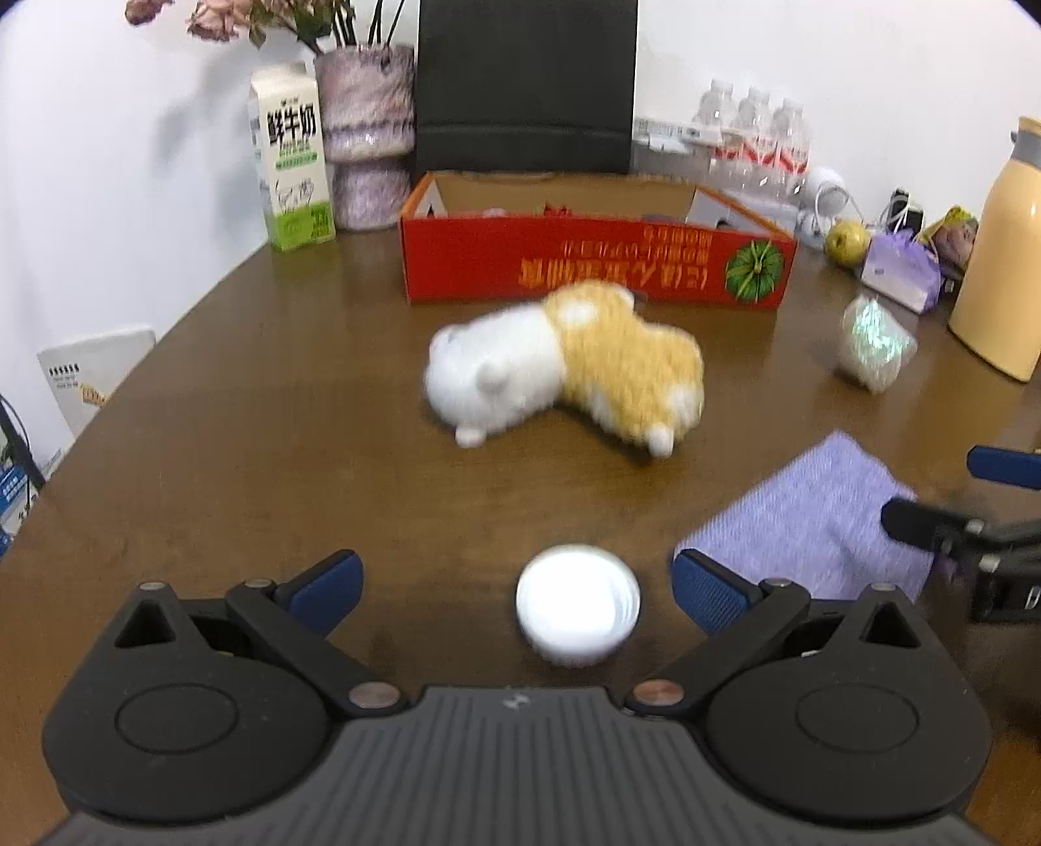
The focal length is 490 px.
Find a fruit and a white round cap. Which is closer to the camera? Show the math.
Fruit: pixel (846, 241), depth: about 50.0 cm
White round cap: pixel (578, 604), depth: about 14.5 cm
Depths: 14.5 < 50.0
Answer: white round cap
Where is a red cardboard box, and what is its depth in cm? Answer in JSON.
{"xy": [596, 264], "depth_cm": 34.7}
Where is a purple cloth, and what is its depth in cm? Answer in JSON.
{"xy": [827, 515], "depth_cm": 19.2}
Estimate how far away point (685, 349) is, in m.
0.211
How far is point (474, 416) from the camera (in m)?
0.217
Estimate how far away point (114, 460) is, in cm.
21.8
